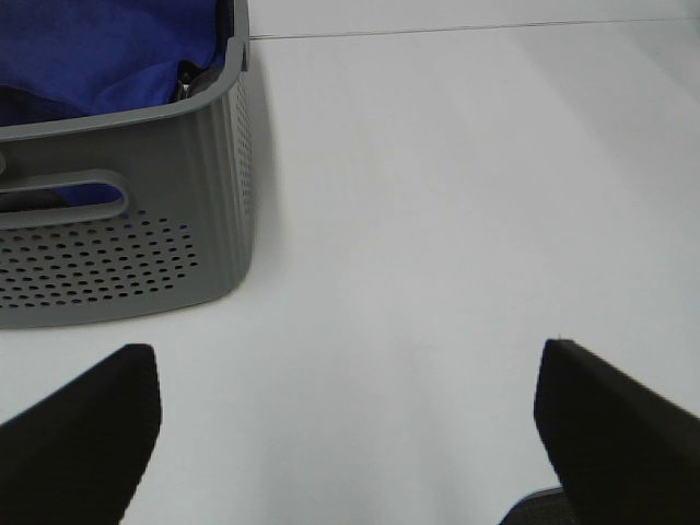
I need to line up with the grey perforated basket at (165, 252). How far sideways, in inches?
4.6 inches to the left.
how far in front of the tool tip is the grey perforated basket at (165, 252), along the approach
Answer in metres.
Roughly 0.230 metres.
